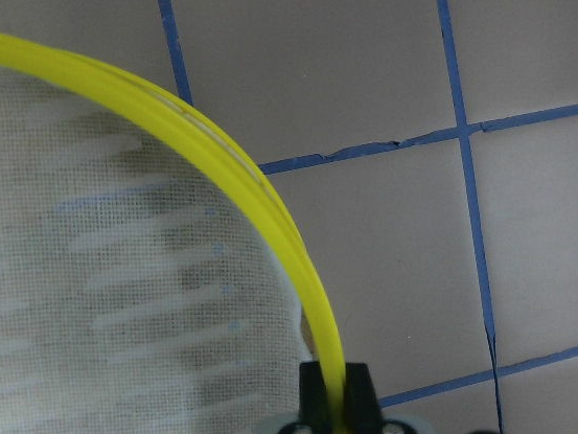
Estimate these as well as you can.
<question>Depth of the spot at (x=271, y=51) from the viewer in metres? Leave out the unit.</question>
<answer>0.410</answer>
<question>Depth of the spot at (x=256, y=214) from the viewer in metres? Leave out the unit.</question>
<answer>0.132</answer>
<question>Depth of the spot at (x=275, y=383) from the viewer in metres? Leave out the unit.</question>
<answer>0.169</answer>
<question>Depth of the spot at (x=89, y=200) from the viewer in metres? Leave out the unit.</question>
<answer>0.160</answer>
